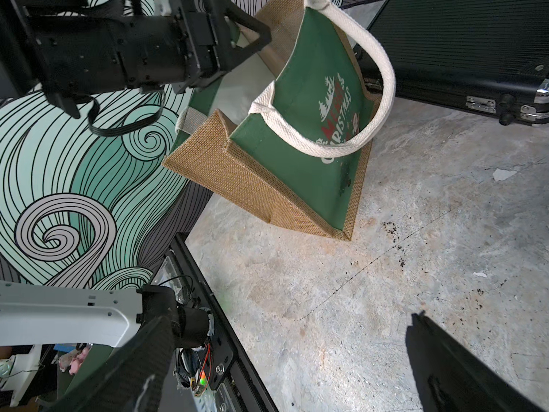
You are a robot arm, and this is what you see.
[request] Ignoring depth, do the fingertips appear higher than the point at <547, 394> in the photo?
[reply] yes
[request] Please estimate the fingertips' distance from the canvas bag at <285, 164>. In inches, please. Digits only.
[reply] 8
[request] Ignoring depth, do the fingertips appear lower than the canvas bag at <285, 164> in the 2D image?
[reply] yes
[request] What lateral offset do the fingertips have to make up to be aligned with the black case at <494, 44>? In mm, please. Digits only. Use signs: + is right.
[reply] 247
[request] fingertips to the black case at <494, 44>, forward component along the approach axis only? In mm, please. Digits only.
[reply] 271
